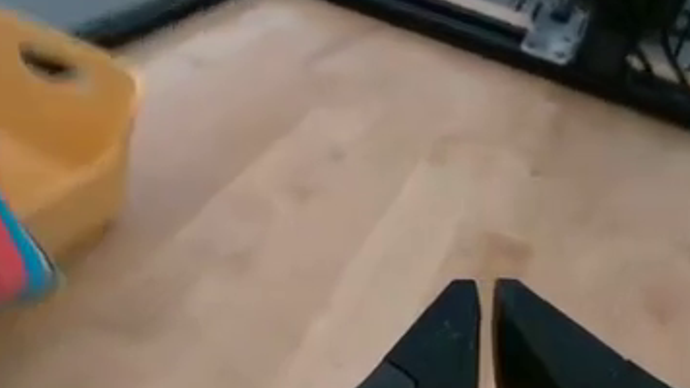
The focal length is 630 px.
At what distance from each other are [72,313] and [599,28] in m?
0.521

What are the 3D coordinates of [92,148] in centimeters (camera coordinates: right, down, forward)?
(-13.4, -2.4, 35.8)

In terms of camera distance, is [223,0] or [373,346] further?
[223,0]

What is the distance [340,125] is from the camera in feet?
1.602

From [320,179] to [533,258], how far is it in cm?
15.0

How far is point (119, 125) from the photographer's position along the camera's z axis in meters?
0.335

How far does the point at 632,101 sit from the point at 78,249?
20.22 inches

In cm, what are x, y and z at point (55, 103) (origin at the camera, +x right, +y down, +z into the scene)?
(-15.4, -4.8, 36.0)

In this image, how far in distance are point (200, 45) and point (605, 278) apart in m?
0.383

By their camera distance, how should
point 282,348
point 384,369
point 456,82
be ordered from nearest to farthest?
point 384,369, point 282,348, point 456,82

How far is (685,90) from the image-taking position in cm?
61.0

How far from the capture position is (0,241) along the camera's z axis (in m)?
0.246

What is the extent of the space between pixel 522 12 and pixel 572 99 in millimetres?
184

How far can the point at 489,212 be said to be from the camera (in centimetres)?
42.6

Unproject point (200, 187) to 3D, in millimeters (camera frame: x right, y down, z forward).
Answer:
(-87, -4, 401)

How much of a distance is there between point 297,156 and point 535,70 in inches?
12.29

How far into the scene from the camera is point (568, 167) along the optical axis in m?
0.492

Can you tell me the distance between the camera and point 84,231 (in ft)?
1.108

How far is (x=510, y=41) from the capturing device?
0.651 m

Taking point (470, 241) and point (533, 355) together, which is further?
point (470, 241)

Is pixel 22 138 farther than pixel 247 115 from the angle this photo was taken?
No

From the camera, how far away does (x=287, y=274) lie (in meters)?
0.349

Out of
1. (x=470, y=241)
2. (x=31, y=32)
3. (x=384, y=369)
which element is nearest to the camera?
(x=384, y=369)
